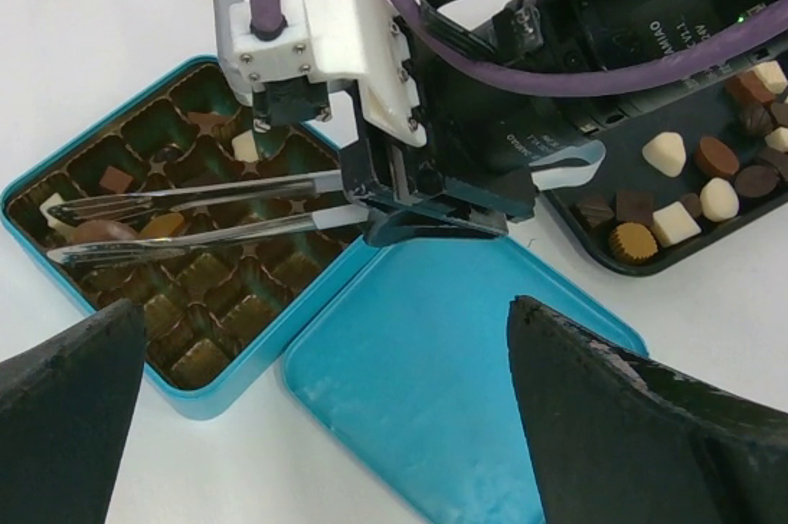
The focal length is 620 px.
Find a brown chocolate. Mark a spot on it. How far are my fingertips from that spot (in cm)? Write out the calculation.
Where the fingertips would meet: pixel (324, 310), depth ≈ 14.9 cm
Brown chocolate: pixel (715, 154), depth ≈ 48.0 cm
Forward = object depth - fingertip depth = 48.0 - 14.9 = 33.1 cm
Right of the fingertips ≈ 30.0 cm
Down from the fingertips ≈ -7.9 cm
Straight-line distance = sqrt(forward^2 + right^2 + down^2) = sqrt(33.1^2 + 30.0^2 + (-7.9)^2) = 45.4 cm
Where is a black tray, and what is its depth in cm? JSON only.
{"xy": [702, 115], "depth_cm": 51.8}
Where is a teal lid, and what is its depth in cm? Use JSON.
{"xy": [396, 360], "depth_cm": 40.1}
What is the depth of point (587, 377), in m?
0.10
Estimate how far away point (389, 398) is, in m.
0.39
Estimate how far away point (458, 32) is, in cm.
21.4
